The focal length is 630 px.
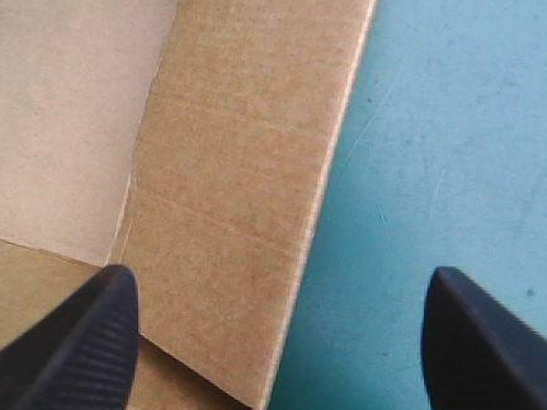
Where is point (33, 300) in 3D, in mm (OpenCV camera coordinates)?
(-96, 38, 257)

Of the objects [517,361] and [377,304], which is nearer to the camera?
[517,361]

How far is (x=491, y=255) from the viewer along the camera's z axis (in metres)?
0.300

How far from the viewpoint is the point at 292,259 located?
0.180 m

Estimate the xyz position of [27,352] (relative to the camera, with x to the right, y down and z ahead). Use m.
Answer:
(-0.034, 0.020, 0.089)

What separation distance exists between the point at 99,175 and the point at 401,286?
158 mm

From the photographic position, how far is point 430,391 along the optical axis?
4.74 inches

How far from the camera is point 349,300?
1.009 feet

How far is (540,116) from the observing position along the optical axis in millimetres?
295

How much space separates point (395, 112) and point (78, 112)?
0.158m

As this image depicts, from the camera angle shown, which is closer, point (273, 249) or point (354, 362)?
point (273, 249)

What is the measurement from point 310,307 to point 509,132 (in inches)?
4.98

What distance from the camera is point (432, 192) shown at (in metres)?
0.302

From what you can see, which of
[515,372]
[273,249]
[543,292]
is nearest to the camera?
[515,372]

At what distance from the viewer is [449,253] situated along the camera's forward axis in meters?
0.302

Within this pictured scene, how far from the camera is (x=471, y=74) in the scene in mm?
297

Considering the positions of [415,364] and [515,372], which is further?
[415,364]

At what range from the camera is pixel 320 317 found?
309mm

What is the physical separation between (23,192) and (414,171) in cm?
19.4

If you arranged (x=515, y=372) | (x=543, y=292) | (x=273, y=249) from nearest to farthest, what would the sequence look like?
1. (x=515, y=372)
2. (x=273, y=249)
3. (x=543, y=292)

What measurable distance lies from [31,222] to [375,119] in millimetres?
179

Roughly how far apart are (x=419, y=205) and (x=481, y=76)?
0.068 meters

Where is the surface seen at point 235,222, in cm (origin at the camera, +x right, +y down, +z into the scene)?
(-1.2, 0.6, 19.9)
